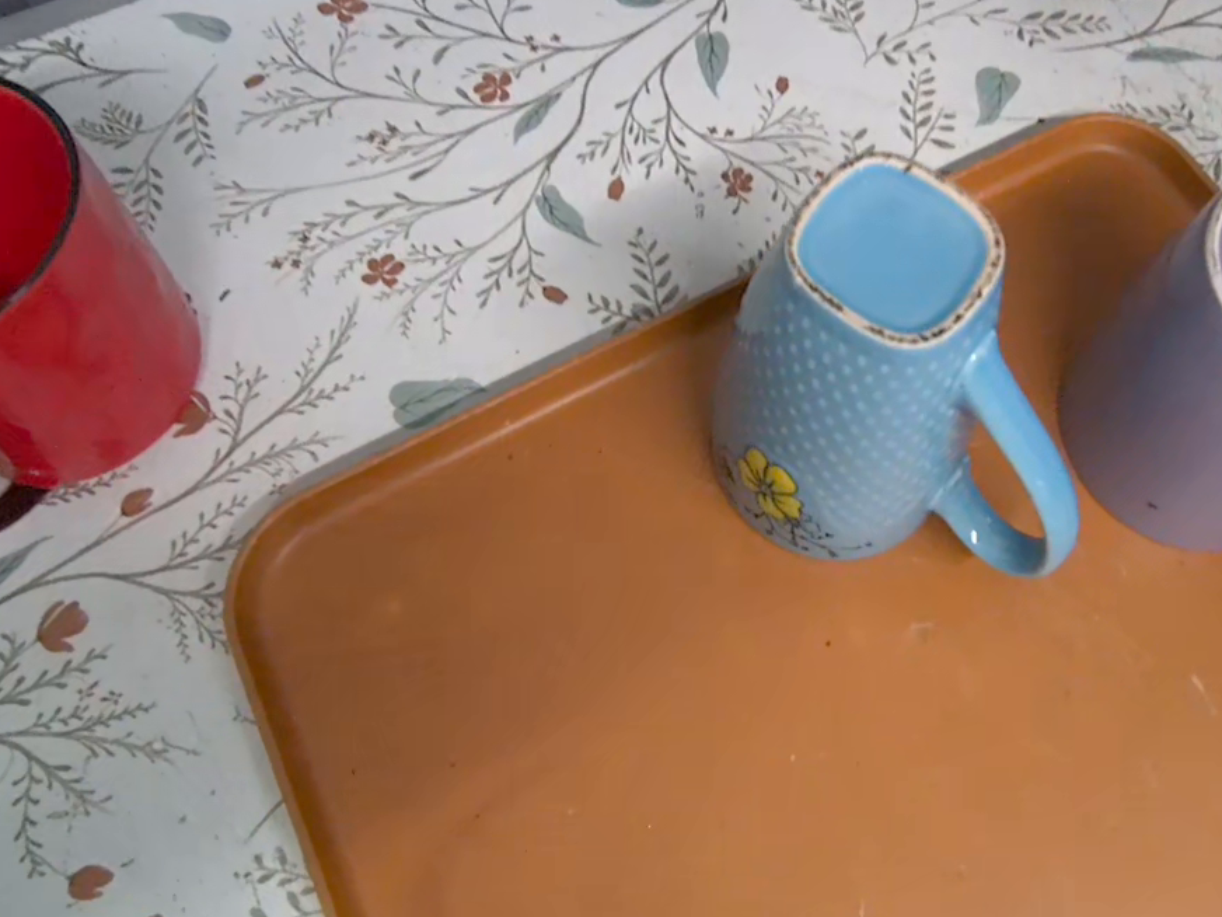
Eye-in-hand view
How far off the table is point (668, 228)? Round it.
Approx. 0 inches.
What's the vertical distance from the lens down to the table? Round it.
Approx. 12 inches.
